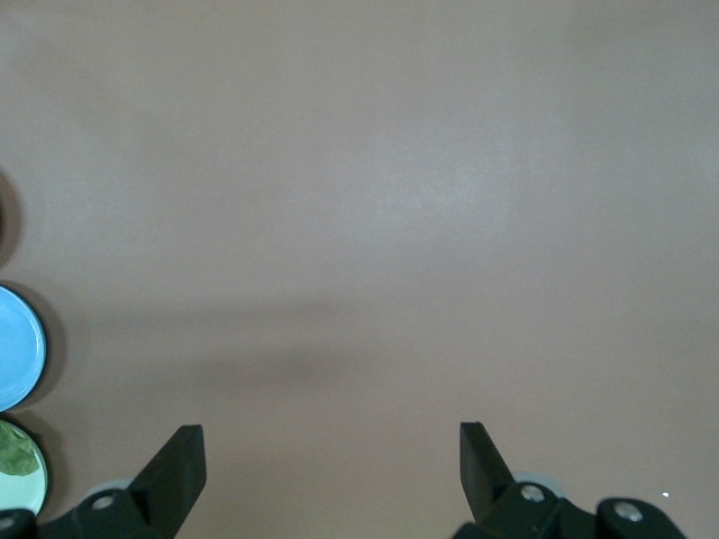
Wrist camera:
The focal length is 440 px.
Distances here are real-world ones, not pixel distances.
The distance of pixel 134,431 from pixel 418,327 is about 18.0 in.
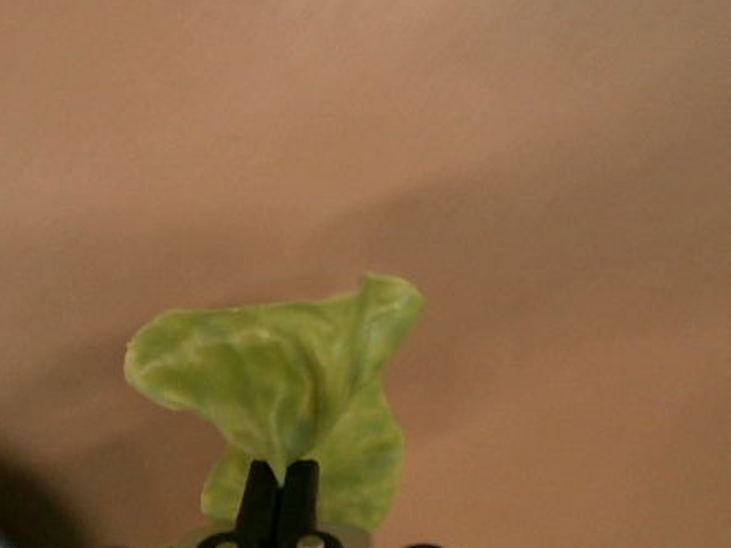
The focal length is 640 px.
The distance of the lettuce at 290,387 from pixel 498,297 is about 5.3 in.
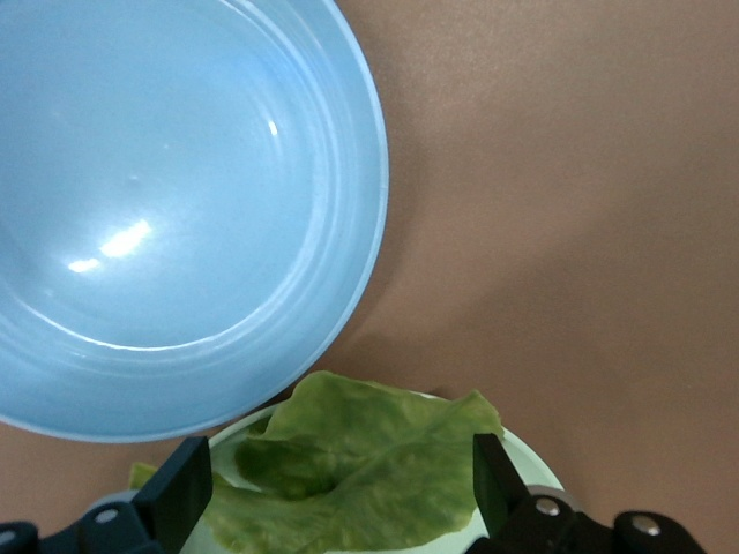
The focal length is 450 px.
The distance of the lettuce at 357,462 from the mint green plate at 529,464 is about 2.8 in.
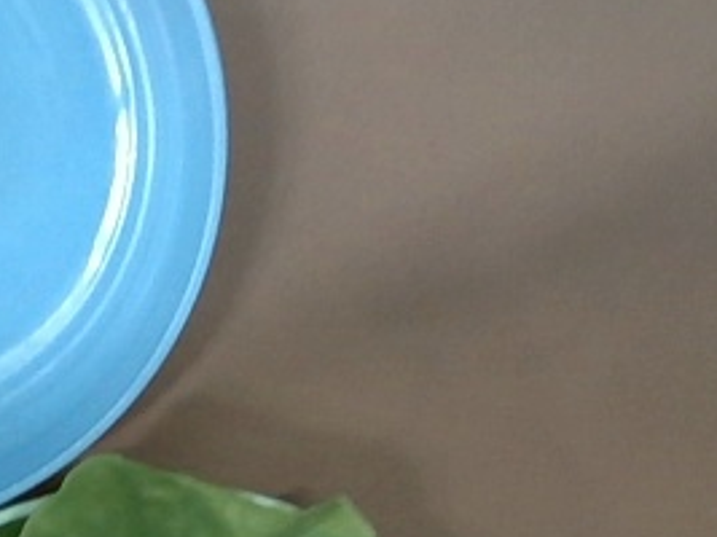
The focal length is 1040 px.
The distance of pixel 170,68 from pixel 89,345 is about 2.9 in.
